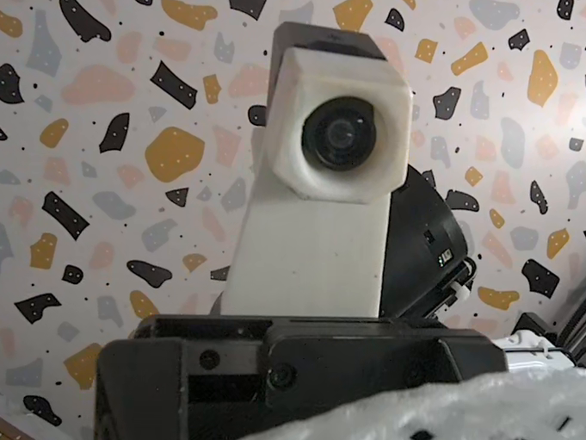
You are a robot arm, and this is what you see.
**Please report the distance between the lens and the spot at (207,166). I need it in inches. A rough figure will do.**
Around 27 inches.

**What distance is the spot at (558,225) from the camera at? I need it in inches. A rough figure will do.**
Around 28 inches.

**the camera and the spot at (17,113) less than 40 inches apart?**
Yes.

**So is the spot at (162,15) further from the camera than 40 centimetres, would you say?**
Yes.

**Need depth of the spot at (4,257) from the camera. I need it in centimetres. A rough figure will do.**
Around 69 centimetres.

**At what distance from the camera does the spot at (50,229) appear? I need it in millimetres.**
Around 690 millimetres.

